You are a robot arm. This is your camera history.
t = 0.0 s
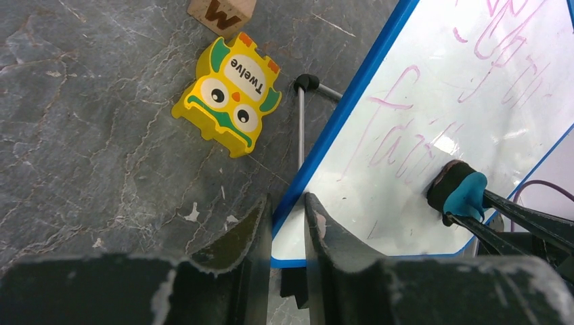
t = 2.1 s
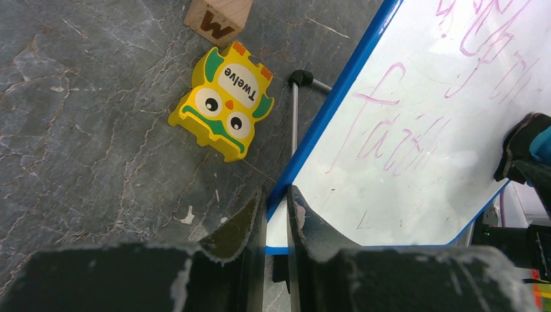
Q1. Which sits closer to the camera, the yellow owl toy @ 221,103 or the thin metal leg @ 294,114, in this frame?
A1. yellow owl toy

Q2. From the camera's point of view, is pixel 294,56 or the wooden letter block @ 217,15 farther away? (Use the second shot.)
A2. pixel 294,56

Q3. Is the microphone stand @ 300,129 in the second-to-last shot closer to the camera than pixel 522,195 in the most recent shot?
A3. Yep

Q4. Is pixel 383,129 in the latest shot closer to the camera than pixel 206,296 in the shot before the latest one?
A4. Nope

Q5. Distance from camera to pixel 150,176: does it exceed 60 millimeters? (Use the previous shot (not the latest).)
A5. Yep

